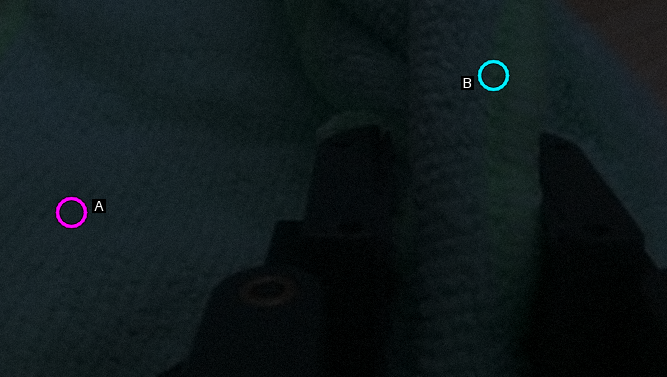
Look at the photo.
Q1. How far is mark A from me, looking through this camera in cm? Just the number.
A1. 10.8

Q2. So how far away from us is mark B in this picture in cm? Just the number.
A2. 9.2

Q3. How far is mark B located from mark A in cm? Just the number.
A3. 6.5

